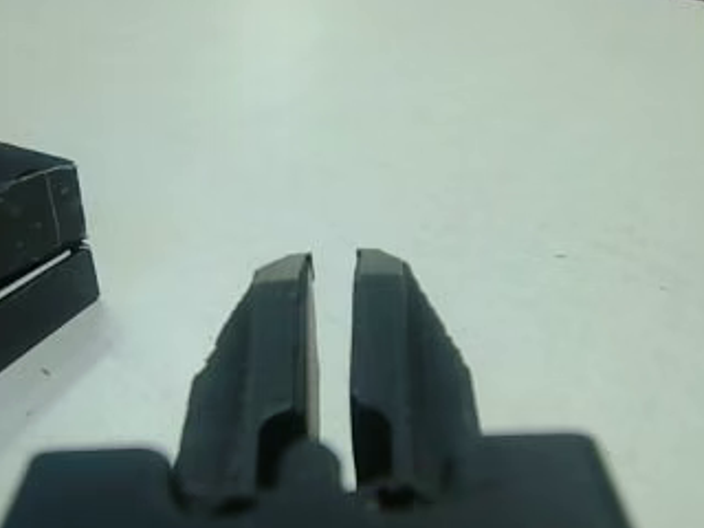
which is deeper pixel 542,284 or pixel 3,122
pixel 3,122
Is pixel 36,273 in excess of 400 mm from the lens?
no
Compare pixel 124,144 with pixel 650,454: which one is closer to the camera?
pixel 650,454
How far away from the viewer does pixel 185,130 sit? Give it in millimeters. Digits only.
284
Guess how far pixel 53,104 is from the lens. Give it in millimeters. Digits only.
291
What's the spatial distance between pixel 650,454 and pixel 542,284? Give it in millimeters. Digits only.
68
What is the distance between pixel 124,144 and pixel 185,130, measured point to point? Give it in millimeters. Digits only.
27
